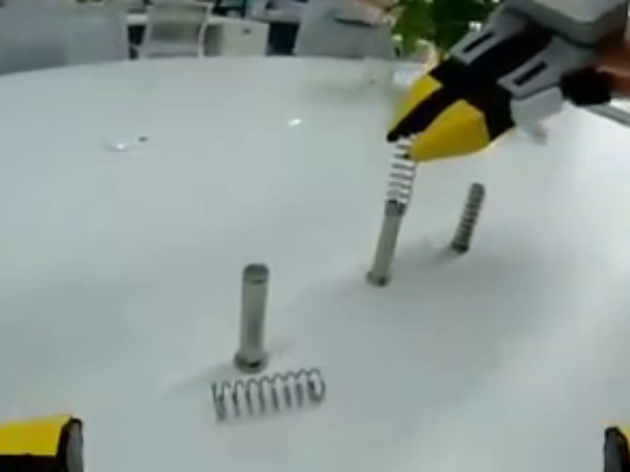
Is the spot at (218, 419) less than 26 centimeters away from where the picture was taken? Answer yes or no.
Yes.

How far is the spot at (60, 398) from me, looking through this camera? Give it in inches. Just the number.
7.0

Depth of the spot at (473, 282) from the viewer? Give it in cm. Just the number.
31.6

